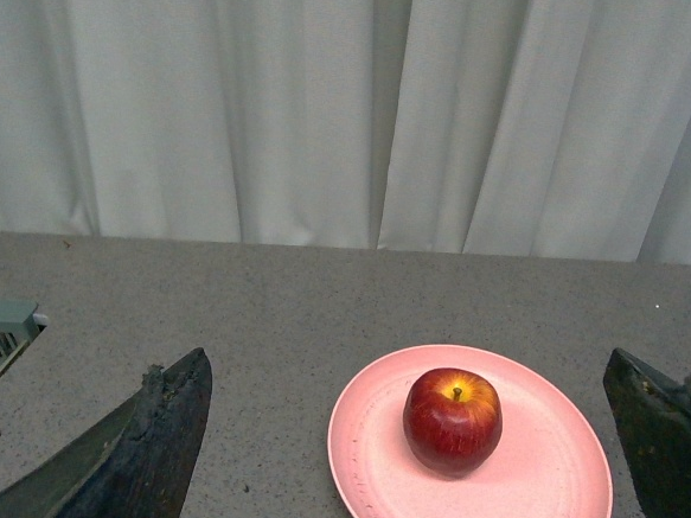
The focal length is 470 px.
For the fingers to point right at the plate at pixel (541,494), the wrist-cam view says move down.
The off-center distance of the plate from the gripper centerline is 0.136 metres to the right.
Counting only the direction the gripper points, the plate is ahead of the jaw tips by 0.161 metres.
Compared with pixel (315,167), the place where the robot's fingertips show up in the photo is lower.
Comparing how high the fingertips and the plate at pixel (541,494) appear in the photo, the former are higher.
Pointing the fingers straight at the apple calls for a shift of 0.058 metres to the right and 0.197 metres down.
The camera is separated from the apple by 0.352 metres.
